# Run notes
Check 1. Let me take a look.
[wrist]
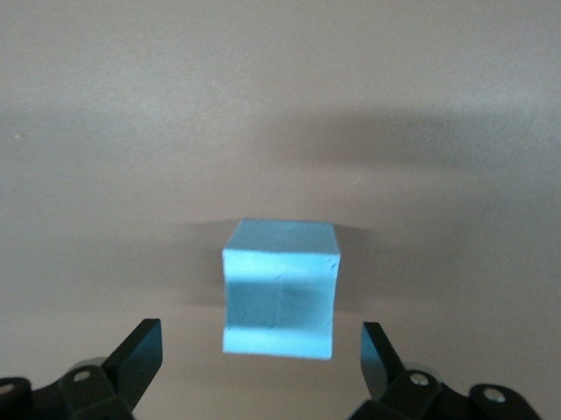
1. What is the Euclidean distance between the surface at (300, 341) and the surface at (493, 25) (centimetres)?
approx. 20.5 centimetres
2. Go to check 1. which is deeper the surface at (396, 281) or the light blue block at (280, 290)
the surface at (396, 281)
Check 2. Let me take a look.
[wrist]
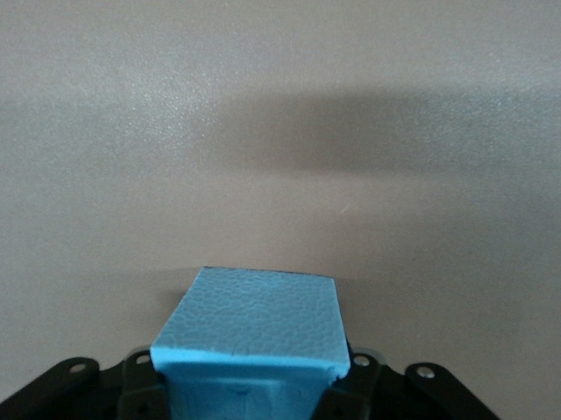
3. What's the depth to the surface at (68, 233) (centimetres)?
approx. 14.8 centimetres
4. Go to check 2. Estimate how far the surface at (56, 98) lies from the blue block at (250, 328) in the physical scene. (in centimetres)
approx. 11.8 centimetres
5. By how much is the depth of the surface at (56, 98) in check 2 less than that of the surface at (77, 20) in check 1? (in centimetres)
6.3 centimetres
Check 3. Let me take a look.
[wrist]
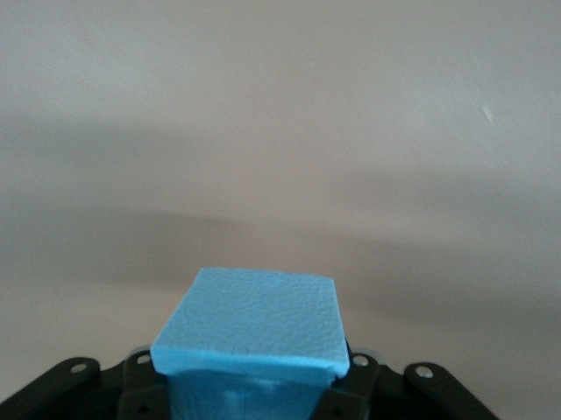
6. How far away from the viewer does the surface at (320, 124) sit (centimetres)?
approx. 27.0 centimetres
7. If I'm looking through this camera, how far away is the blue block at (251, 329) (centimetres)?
approx. 11.2 centimetres
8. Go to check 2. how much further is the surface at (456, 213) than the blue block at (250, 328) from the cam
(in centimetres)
approx. 2.8 centimetres
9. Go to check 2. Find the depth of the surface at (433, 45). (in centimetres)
approx. 12.5 centimetres
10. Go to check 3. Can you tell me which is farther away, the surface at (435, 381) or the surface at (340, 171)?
the surface at (340, 171)
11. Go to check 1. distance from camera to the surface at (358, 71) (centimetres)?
approx. 19.8 centimetres
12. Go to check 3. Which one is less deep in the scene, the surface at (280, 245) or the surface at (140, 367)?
the surface at (140, 367)
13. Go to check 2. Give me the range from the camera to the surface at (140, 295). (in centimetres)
approx. 15.5 centimetres
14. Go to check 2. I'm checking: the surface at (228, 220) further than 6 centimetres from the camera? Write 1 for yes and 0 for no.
1
